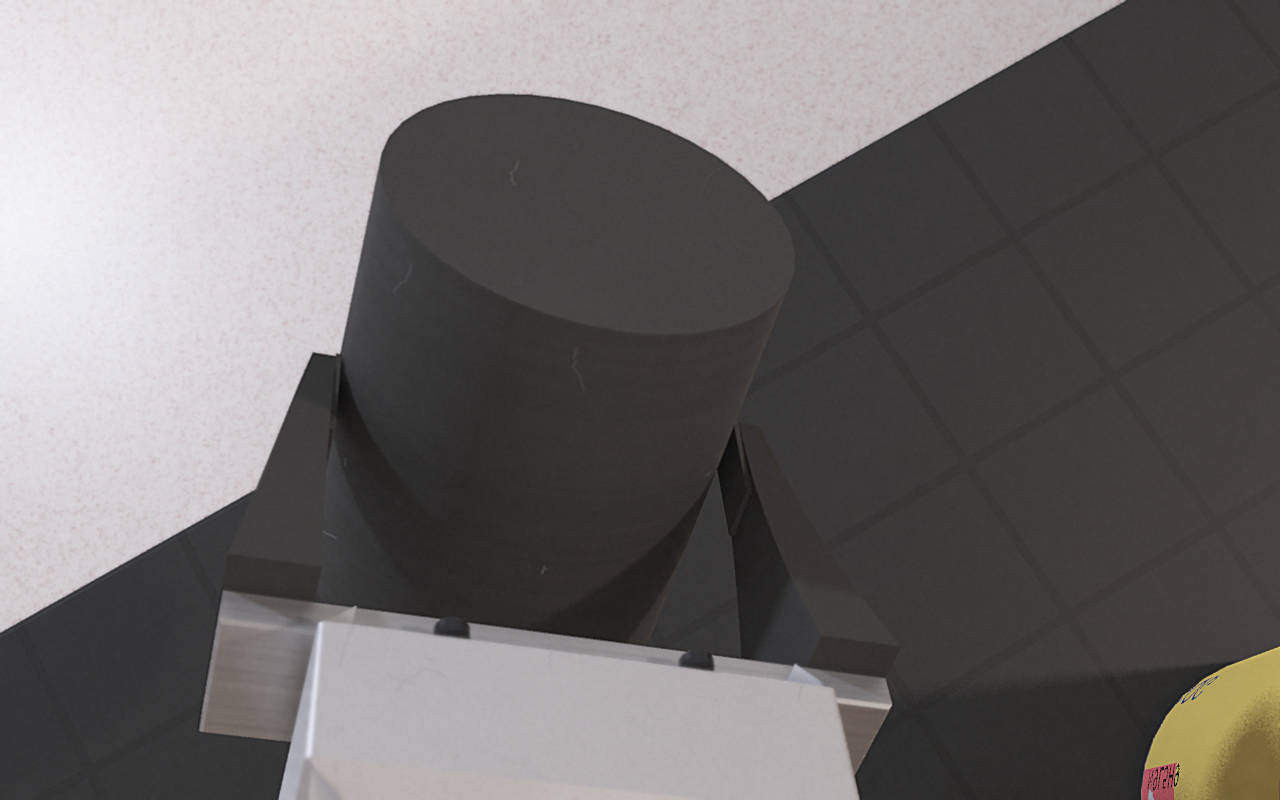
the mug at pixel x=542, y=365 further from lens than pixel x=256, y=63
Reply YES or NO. NO.
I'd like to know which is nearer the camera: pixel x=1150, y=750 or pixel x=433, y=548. Pixel x=433, y=548.
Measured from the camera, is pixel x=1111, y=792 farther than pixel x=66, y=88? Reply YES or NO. NO.
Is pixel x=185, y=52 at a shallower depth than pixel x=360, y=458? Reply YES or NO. NO.
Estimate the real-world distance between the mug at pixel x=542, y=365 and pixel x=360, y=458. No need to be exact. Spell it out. Four centimetres.
